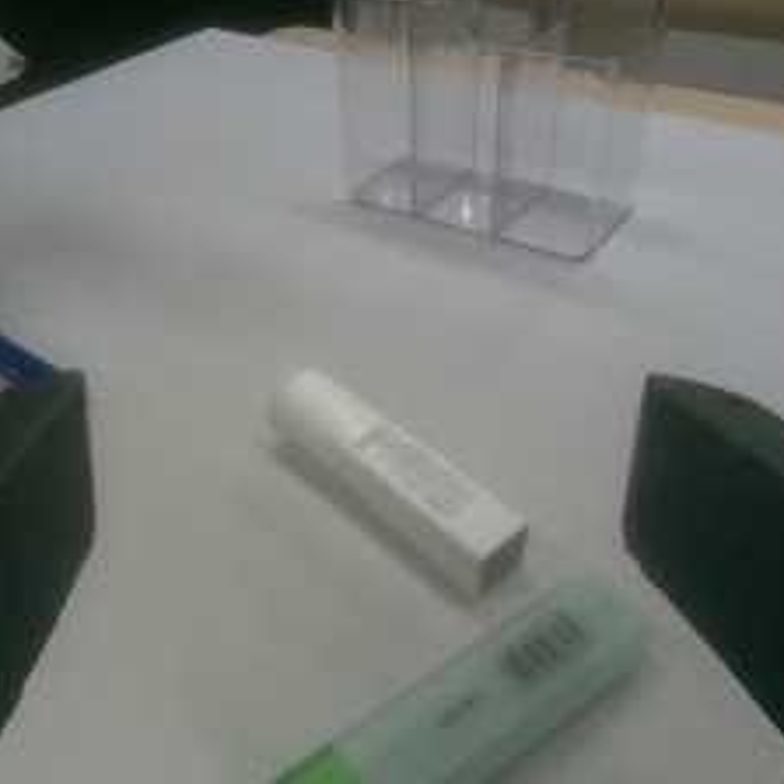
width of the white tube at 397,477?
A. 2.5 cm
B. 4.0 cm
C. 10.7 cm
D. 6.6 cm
A
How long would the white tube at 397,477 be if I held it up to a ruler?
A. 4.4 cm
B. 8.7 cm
B
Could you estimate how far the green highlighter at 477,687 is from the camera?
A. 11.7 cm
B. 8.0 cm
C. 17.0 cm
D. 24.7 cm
C
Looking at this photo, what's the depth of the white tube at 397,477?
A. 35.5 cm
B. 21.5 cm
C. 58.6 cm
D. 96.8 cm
B
